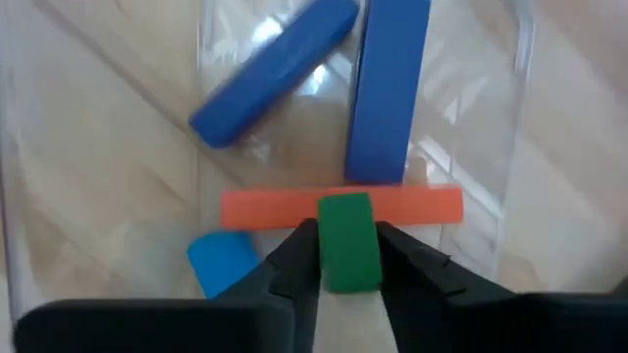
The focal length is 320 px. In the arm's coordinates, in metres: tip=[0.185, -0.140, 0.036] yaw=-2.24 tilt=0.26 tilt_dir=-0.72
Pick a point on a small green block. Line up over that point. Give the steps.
Small green block: pixel (348, 240)
Going straight down, the gripper lands at: (349, 232)
Error right in the image ≈ -0.004 m
Error up in the image ≈ 0.006 m, after correcting for the viewing angle (in raw pixels, the point is below the landing spot)
Image right, in the arm's axes = (cos(yaw), sin(yaw)) = (cos(-2.24), sin(-2.24)) = (-0.620, -0.784)
Image up, in the arm's axes = (-sin(yaw), cos(yaw)) = (0.784, -0.620)
Move = error right × image right + error up × image up = -0.004 × (-0.620, -0.784) + 0.006 × (0.784, -0.620) = (0.007, -0.001) m
New position = tip + move = (0.185, -0.140) + (0.007, -0.001) = (0.192, -0.141) m
Length of the move = √(0.007² + (-0.001)²) = 0.007 m
Lined up before moving (within 0.02 m)? 0.007 < 0.02, so yes
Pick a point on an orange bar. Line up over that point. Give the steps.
Orange bar: pixel (417, 206)
Going straight down, the gripper lands at: (349, 232)
Error right in the image ≈ 0.027 m
Error up in the image ≈ 0.008 m
Image right, in the arm's axes = (cos(yaw), sin(yaw)) = (cos(-2.24), sin(-2.24)) = (-0.620, -0.784)
Image up, in the arm's axes = (-sin(yaw), cos(yaw)) = (0.784, -0.620)
Move = error right × image right + error up × image up = 0.027 × (-0.620, -0.784) + 0.008 × (0.784, -0.620) = (-0.010, -0.026) m
New position = tip + move = (0.185, -0.140) + (-0.010, -0.026) = (0.175, -0.166) m
Length of the move = √((-0.010)² + (-0.026)²) = 0.028 m
Lined up before moving (within 0.02 m)? 0.028 ≥ 0.02, so no
